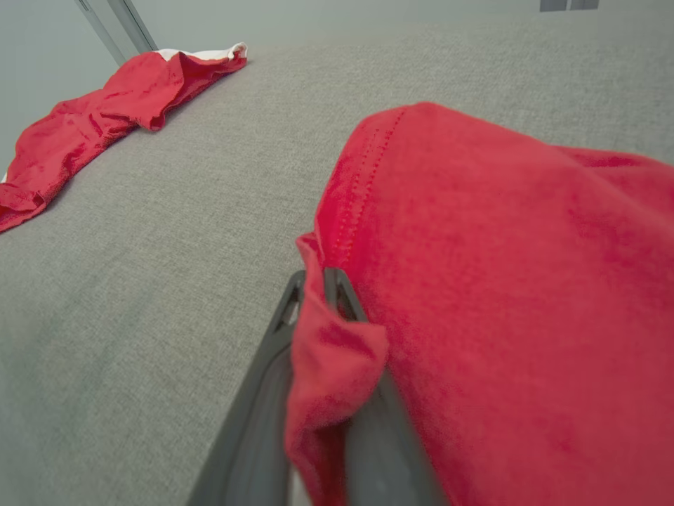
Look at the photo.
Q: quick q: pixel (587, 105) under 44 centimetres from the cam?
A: yes
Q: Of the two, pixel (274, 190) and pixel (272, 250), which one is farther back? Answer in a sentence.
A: I think pixel (274, 190).
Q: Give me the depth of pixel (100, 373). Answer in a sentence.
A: It's about 17.3 centimetres away.
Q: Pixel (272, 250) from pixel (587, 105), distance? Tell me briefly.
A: Somewhere around 19.1 centimetres.
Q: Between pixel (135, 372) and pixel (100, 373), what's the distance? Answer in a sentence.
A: It's about 2.6 centimetres.
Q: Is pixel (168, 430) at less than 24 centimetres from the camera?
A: yes
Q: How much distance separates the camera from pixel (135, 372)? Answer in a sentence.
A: That's 16.7 centimetres.
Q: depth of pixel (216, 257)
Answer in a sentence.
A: Pixel (216, 257) sits about 19.6 centimetres away.
